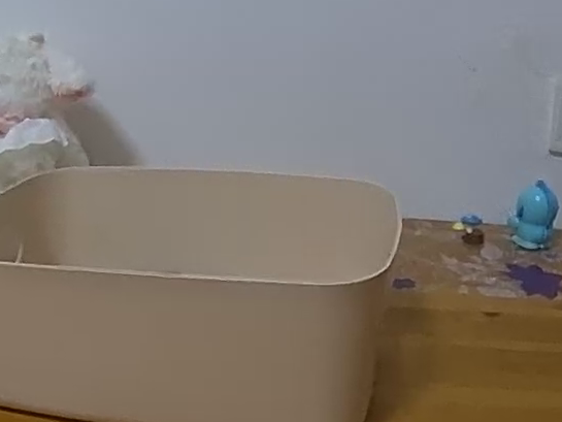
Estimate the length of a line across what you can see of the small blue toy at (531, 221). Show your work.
Physical size: about 7.6 cm
Endpoints: (525, 250), (541, 179)
Size in pixels = sqrt((541 - 525)^2 + (250 - 179)^2) = 73 px
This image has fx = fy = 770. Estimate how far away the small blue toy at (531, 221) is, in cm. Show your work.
Depth = focal length * physical size / size in pixels = 770 * 7.6 / 73 = 80.2 cm
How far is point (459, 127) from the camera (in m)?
0.804
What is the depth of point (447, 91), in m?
0.789
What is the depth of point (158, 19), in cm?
79.0
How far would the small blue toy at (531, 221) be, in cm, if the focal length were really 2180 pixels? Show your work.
Depth = focal length * physical size / size in pixels = 2180 * 7.6 / 73 = 227.0 cm
